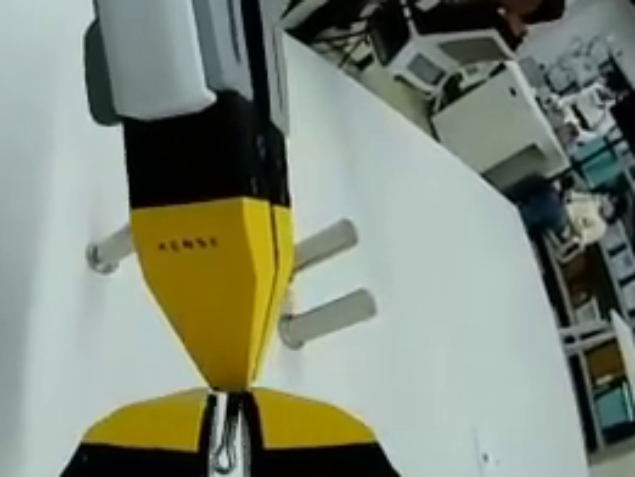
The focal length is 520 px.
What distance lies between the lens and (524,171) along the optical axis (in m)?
3.689

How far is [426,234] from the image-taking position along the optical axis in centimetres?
62.3

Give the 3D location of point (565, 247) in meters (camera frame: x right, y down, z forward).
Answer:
(2.058, 0.131, 3.915)

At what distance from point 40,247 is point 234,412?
16.4 centimetres

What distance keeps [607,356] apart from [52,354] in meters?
5.135

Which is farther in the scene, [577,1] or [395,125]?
[577,1]

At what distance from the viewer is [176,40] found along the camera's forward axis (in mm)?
86

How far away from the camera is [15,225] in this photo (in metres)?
0.220

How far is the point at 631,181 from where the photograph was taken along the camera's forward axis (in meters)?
4.642

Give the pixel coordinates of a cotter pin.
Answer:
[232,441]

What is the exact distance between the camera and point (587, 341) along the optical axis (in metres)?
4.119

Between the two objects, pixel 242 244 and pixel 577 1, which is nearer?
pixel 242 244

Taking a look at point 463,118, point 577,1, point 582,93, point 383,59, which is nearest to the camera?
point 383,59

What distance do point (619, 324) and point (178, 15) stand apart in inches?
130.58

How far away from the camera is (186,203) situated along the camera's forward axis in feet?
0.325

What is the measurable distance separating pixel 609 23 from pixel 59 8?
20.511 feet

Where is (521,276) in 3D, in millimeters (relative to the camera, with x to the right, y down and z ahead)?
(399, 82, 949)

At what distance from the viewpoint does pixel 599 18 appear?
4.960m
